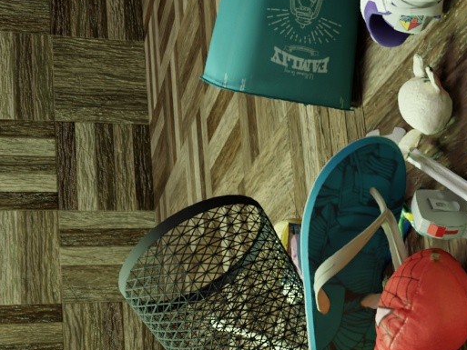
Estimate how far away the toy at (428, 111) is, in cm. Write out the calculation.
Edge pixels: (414, 55), (419, 145)
Real size ~ 9.8 cm
Apparent size = sqrt((419 - 414)**2 + (145 - 55)**2) = 90 px
Focal length ~ 840 px
Distance from the camera = focal length * real size / apparent size = 840 * 9.8 / 90 = 91.5 cm
